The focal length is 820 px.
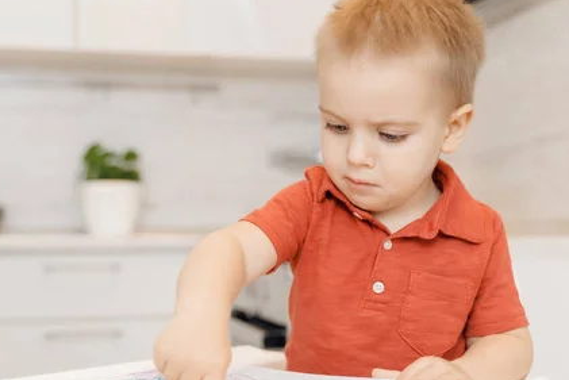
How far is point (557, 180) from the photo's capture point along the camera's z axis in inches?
66.5

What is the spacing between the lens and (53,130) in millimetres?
2721

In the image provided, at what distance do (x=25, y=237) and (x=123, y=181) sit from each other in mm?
335

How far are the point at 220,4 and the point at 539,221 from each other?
125cm

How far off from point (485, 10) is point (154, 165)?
128cm

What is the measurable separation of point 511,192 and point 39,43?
4.67 ft

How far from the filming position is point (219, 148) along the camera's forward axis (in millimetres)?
2860

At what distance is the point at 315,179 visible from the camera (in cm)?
95

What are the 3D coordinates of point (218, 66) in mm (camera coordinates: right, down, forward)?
(-223, -414, 2771)

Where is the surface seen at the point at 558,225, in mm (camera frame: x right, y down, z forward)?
(564, 72, 1672)

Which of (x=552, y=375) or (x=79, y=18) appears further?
(x=79, y=18)

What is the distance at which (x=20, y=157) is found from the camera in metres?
2.69

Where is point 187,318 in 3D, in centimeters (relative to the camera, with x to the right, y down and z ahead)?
(-8, 10, 65)

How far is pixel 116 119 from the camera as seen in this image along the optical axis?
2774mm

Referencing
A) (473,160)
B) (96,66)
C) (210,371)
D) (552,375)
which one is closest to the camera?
(210,371)

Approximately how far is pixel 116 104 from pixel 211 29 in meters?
0.47

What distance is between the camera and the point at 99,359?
2.23 metres

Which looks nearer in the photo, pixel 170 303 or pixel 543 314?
pixel 543 314

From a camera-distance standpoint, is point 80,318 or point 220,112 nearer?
point 80,318

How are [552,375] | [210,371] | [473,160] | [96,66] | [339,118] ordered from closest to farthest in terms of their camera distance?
[210,371] < [339,118] < [552,375] < [473,160] < [96,66]

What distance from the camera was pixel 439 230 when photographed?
909 millimetres

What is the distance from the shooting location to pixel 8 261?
218cm

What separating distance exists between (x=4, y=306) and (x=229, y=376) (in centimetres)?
162
